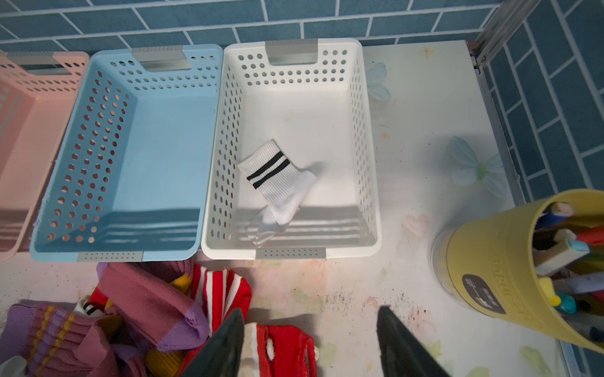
side-to-side offset of the white basket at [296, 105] from fingertips
I need it in cm. Answer in a sentence. Answer: The left/right displacement of the white basket relative to the tool tip is 1.8 cm to the left.
side-to-side offset of the white sock at [284, 185] from fingertips
I need it in cm. Answer in a sentence. Answer: The left/right displacement of the white sock at [284, 185] relative to the tool tip is 3.4 cm to the left.
Forward distance along the approach axis, fingertips to the white basket (cm)? Answer in a sentence. Answer: Ignoring sideways offset, the white basket is ahead of the fingertips along the gripper's axis by 35.6 cm.
I need the approach-axis distance from the fingertips to the white sock at [284, 185]. I need it in cm. Answer in a sentence. Answer: Along where the gripper points, the separation between its tips and the white sock at [284, 185] is 23.8 cm.
For the white basket, give the up-or-down offset from the gripper's boresight in the wrist image. I need it in cm. Answer in a sentence. Answer: According to the wrist camera, the white basket sits relative to the claw's center line at 5.2 cm up.
